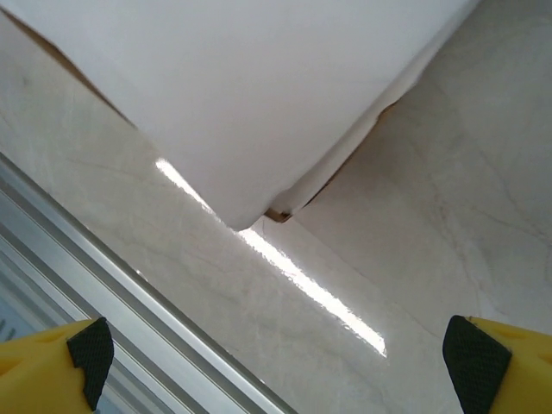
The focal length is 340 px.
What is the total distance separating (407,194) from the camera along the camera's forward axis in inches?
6.68

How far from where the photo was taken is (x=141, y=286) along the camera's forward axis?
8.58 inches

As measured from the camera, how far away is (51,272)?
0.235 meters

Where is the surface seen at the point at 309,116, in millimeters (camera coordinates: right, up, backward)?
(13, 32, -116)

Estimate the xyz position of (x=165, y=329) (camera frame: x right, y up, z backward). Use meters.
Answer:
(-0.068, -0.077, -0.216)

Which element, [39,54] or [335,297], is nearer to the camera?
[335,297]

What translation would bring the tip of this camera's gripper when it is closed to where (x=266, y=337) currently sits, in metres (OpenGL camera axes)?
(-0.005, -0.042, -0.108)

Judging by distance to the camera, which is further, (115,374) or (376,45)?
(115,374)

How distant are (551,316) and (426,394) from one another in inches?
2.87

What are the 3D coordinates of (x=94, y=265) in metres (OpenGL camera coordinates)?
(-0.118, -0.038, -0.224)

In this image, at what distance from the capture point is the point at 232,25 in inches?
4.65

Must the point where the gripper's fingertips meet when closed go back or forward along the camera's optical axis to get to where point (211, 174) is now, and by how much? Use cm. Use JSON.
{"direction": "forward", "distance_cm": 3.4}

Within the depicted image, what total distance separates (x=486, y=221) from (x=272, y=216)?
0.355 ft

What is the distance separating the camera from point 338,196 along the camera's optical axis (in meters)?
0.179

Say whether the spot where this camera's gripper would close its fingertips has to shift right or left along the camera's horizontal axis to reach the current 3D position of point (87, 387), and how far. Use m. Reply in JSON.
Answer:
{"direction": "left", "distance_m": 0.047}

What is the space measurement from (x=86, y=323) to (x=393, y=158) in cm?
14.7

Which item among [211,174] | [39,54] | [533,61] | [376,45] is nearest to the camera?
[376,45]

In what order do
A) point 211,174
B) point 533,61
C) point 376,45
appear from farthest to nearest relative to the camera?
1. point 533,61
2. point 211,174
3. point 376,45

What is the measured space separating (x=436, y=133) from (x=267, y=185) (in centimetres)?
9.5

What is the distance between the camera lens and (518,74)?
0.150 m

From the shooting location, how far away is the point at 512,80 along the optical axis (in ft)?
0.497

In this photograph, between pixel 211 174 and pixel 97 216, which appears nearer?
pixel 211 174

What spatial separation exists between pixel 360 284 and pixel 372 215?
3.8 cm

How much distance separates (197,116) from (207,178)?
0.078 ft

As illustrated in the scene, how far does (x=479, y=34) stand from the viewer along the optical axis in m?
0.152

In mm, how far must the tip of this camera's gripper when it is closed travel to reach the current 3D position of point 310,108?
74

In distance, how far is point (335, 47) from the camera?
0.110 m
